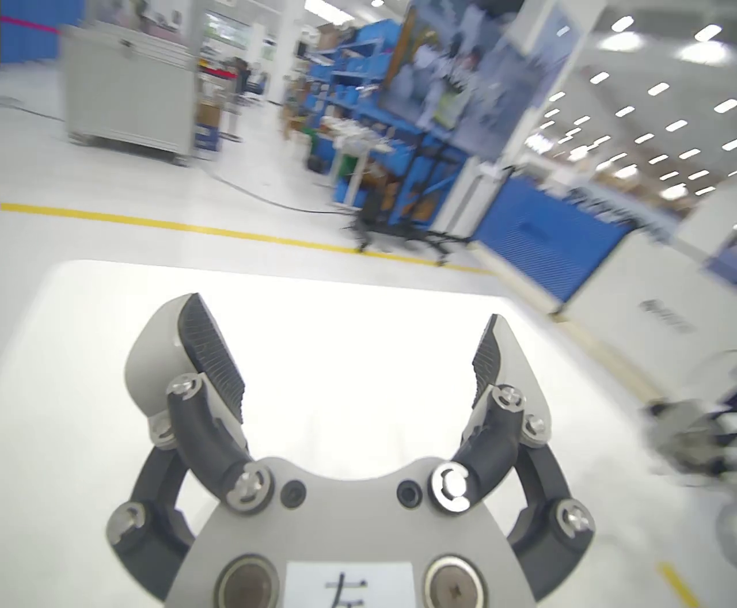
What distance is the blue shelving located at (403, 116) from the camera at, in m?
2.011
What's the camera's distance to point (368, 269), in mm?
2234
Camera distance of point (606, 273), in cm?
249.4
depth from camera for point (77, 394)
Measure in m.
0.243
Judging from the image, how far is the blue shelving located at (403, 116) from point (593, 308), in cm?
250.7
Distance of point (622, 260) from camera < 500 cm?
yes
